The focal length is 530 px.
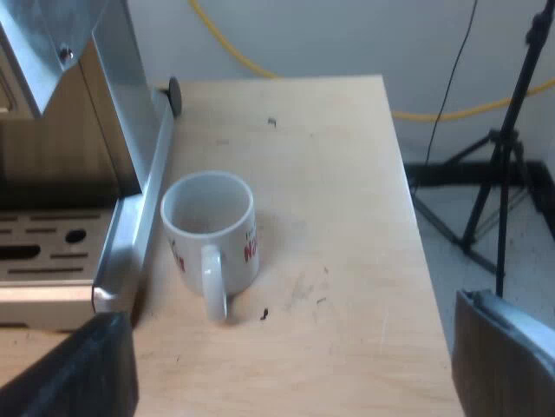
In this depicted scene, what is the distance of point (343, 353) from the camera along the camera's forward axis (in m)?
0.471

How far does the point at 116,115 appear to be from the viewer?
1.571 ft

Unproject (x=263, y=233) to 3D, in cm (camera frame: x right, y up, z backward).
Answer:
(-2.4, -1.6, -56.8)

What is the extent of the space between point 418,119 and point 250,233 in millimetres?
986

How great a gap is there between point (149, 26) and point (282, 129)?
24.28 inches

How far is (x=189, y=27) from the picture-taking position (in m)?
1.154

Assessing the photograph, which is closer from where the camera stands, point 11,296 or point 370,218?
point 11,296

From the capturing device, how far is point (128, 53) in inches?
20.46

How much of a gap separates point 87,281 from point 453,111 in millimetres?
1110

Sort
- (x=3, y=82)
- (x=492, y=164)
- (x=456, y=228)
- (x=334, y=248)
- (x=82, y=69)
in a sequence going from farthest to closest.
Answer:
(x=456, y=228) > (x=492, y=164) > (x=334, y=248) > (x=82, y=69) > (x=3, y=82)

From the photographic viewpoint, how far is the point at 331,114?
0.709 metres

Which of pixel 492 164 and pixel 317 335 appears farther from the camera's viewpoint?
pixel 492 164

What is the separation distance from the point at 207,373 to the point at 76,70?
0.912ft

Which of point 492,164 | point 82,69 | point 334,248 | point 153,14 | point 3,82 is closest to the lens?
point 3,82

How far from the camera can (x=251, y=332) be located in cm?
48.7

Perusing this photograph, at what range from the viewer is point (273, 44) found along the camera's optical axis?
3.911 ft

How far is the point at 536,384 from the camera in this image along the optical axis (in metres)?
0.081

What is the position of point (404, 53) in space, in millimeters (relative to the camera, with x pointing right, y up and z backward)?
(274, 378, -1223)

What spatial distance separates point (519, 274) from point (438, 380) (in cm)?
110.5

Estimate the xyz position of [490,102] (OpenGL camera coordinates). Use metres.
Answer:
(0.508, 0.285, -1.323)

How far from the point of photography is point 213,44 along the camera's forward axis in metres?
1.184

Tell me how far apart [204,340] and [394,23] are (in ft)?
3.030

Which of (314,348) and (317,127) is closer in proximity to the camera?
(314,348)
